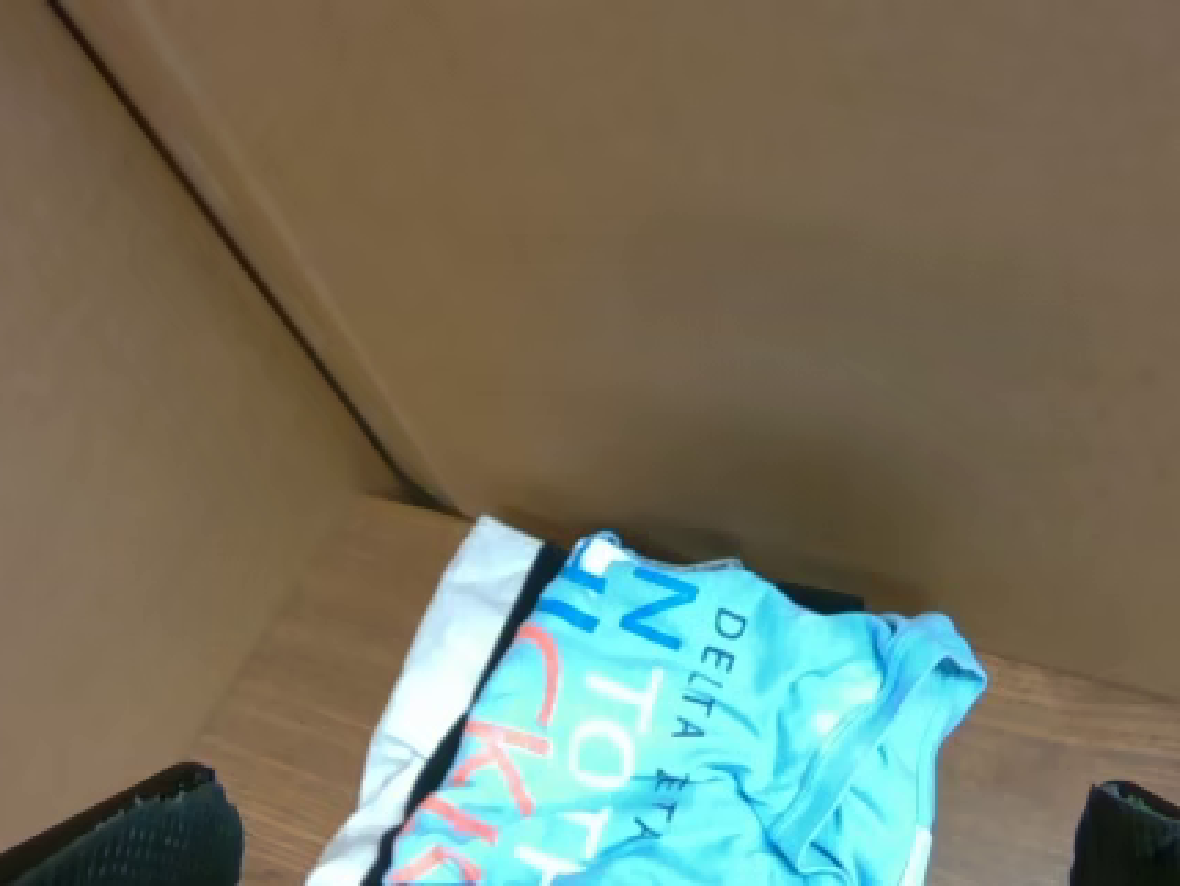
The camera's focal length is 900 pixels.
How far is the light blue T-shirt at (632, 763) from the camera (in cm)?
40.2
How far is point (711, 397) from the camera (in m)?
0.406
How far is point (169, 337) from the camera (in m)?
0.473
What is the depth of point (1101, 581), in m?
0.429
